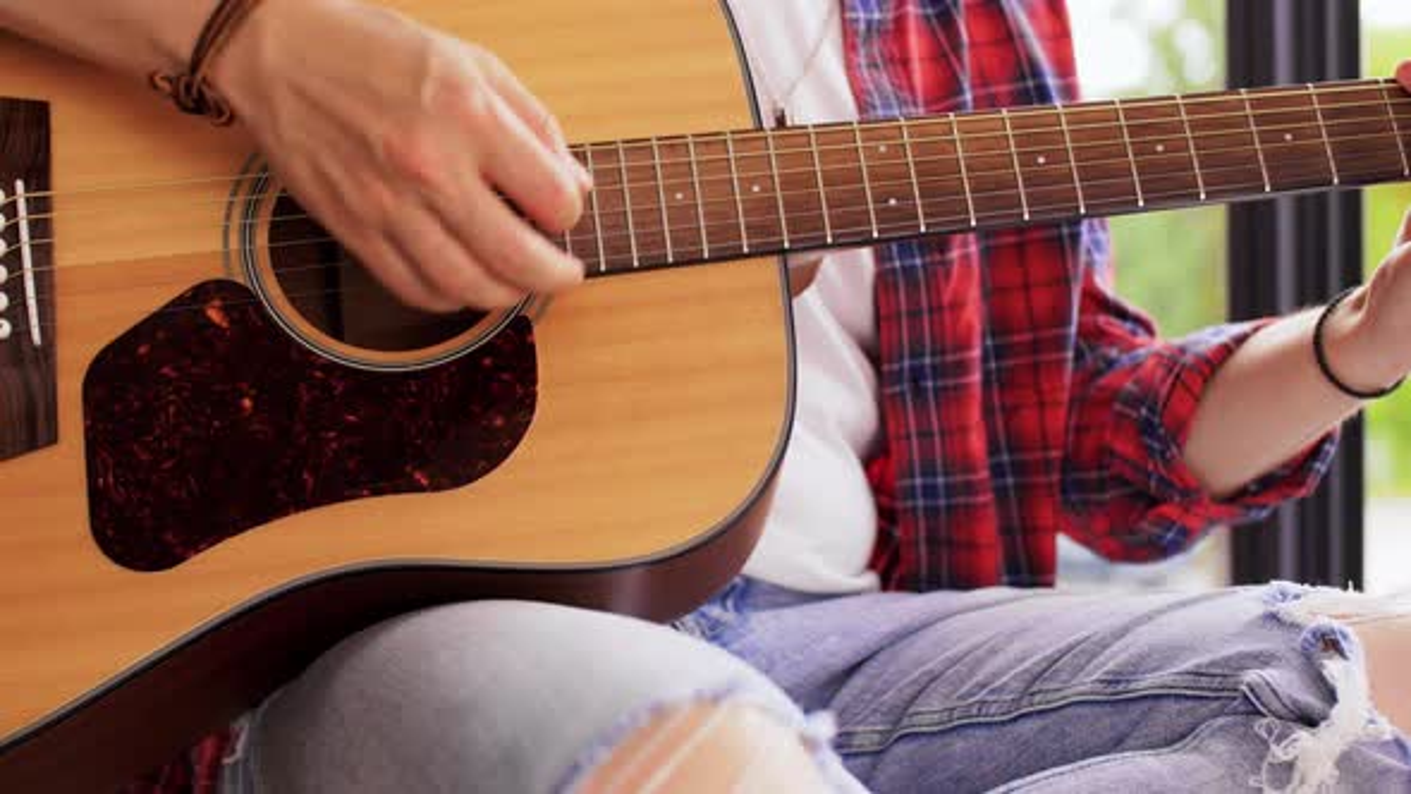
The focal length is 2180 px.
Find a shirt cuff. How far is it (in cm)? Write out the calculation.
Pixel: (1173, 429)
Edges: (1139, 383), (1266, 512)
Size in pixels = sqrt((1266 - 1139)^2 + (512 - 383)^2) = 181 px
True size: about 9.3 cm
Distance = focal length * true size / size in pixels = 2180 * 9.3 / 181 = 112.0 cm
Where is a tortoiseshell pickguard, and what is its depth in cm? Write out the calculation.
Pixel: (276, 426)
Edges: (89, 446), (534, 398)
Size in pixels = sqrt((534 - 89)^2 + (446 - 398)^2) = 448 px
True size: about 18.5 cm
Distance = focal length * true size / size in pixels = 2180 * 18.5 / 448 = 90.0 cm
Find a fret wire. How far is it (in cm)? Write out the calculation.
Pixel: (663, 199)
Edges: (654, 137), (673, 261)
Size in pixels = sqrt((673 - 654)^2 + (261 - 137)^2) = 125 px
True size: about 5.4 cm
Distance = focal length * true size / size in pixels = 2180 * 5.4 / 125 = 94.2 cm
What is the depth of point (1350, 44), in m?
1.41
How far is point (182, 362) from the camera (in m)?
0.90
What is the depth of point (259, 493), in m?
0.89
